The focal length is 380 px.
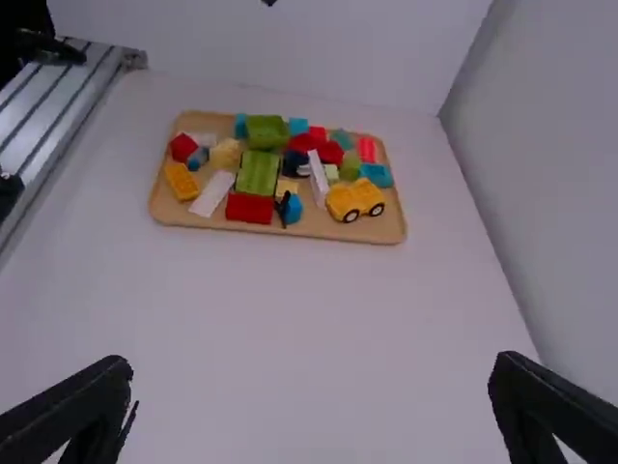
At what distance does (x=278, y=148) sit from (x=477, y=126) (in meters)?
0.395

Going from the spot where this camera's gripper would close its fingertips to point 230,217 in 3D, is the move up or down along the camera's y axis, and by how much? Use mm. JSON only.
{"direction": "up", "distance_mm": 62}

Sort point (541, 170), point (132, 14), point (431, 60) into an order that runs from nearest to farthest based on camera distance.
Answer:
point (541, 170), point (132, 14), point (431, 60)

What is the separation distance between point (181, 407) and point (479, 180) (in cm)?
62.0

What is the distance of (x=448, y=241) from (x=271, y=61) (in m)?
0.483

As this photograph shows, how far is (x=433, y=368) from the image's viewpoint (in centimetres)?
45.2

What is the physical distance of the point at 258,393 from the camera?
0.396m

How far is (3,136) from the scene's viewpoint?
51.0 cm

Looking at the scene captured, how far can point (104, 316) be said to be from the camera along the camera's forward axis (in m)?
0.417

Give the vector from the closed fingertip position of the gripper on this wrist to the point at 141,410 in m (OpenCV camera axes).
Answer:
(-0.165, 0.134, 0.271)

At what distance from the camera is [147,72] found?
74.5 cm

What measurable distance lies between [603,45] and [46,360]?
0.738 metres

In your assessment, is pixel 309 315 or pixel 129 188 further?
pixel 129 188

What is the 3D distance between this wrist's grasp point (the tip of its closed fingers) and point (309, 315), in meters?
0.377

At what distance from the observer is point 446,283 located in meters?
0.541

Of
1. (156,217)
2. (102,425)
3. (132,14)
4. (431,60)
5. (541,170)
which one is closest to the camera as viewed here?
(102,425)

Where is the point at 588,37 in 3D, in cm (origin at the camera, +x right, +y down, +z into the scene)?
(36.7, -26.2, 49.5)

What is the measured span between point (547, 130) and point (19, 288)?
28.29 inches

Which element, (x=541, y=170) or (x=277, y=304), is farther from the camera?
(x=541, y=170)

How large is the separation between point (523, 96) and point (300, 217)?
41.4 centimetres

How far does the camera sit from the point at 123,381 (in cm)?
9.3

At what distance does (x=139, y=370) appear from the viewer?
38.9 centimetres

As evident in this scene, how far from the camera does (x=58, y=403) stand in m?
0.069

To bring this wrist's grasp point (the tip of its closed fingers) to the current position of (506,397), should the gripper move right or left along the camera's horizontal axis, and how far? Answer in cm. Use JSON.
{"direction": "right", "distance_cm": 4.5}

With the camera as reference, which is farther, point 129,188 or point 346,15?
point 346,15

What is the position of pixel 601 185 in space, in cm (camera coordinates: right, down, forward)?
(35.5, -6.3, 45.8)

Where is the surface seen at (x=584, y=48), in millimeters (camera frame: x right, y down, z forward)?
(366, -250, 500)
